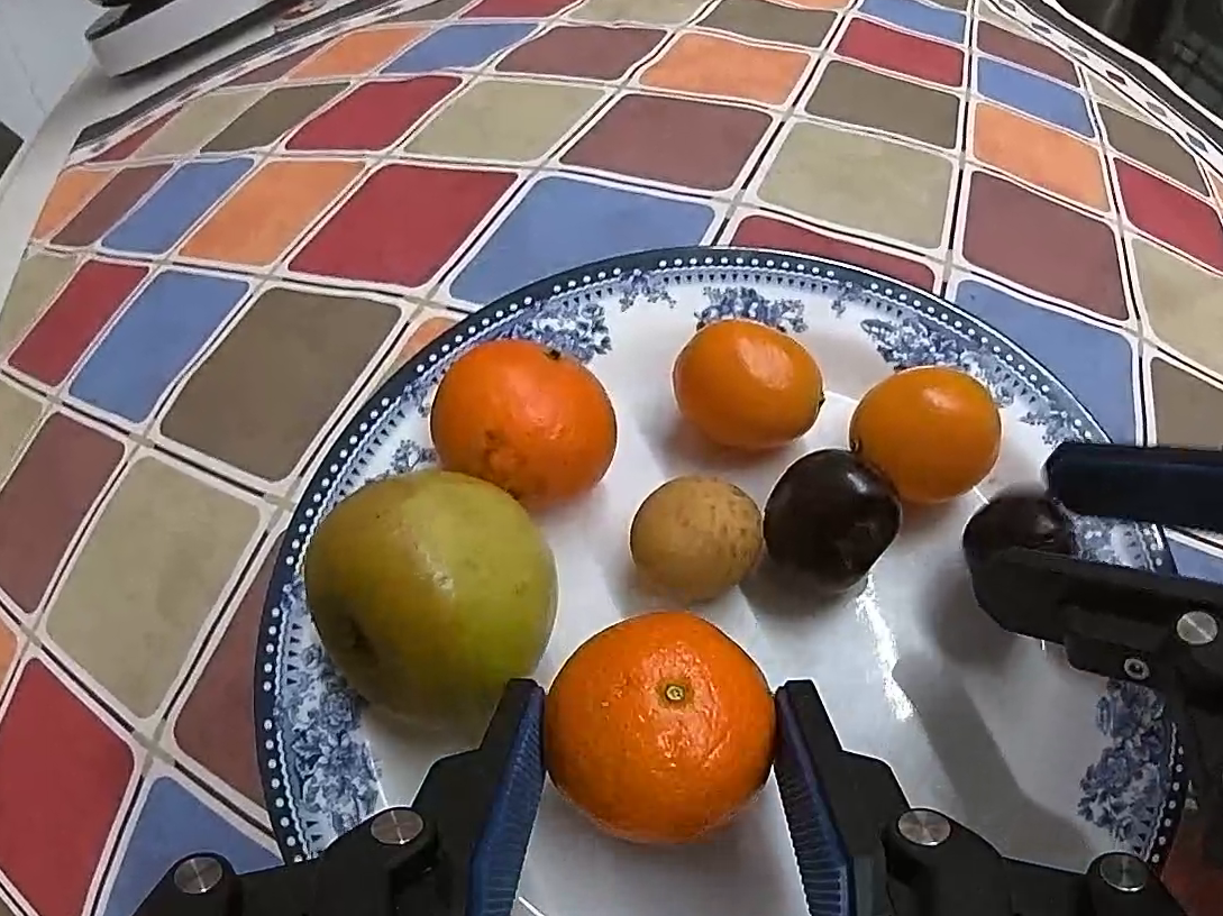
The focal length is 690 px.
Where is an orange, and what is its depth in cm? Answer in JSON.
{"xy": [662, 727], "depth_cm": 9.9}
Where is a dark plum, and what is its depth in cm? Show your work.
Location: (832, 511)
Edges: (788, 571), (870, 467)
Apparent size = sqrt((870 - 788)^2 + (571 - 467)^2) = 132 px
Actual size: about 2.7 cm
Depth = focal length * actual size / apparent size = 690 * 2.7 / 132 = 14.1 cm
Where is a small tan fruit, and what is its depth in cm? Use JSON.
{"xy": [697, 539], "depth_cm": 13.5}
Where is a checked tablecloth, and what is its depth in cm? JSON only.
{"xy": [555, 133], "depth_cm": 24.3}
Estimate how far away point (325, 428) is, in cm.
17.8
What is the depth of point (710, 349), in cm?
15.0
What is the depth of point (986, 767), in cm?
13.0
